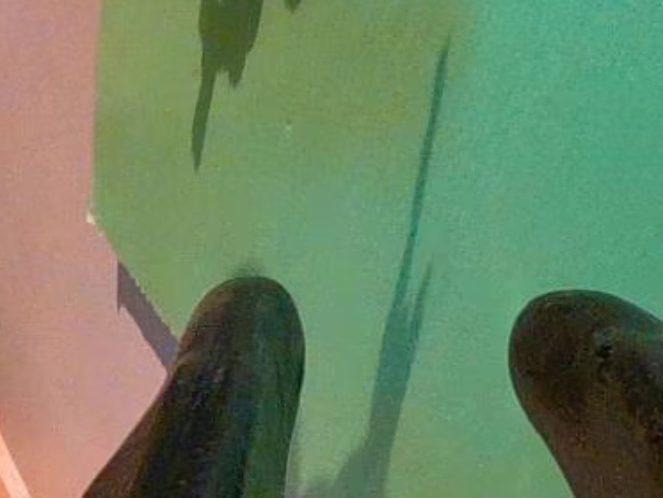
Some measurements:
[request] Work out how far pixel x=493, y=111 is from the camera's viewpoint. Report lengths in metres. Tell me briefly.
[reply] 0.161 m from the camera.
[request] Tell me the distance between the camera and pixel x=201, y=237. Report lengths in metres. Answer in a sentence.
[reply] Pixel x=201, y=237 sits about 0.278 m away.
[request] Depth of pixel x=114, y=345 from the viewer, in metres? Tell me briefly.
[reply] Roughly 0.423 m from the viewpoint.
[request] What is the depth value of pixel x=199, y=2, in metres? Tell me briefly.
[reply] About 0.247 m.
[request] How distant is pixel x=201, y=237 from pixel x=199, y=2, in metres? Tell me briefly.
[reply] approx 0.086 m
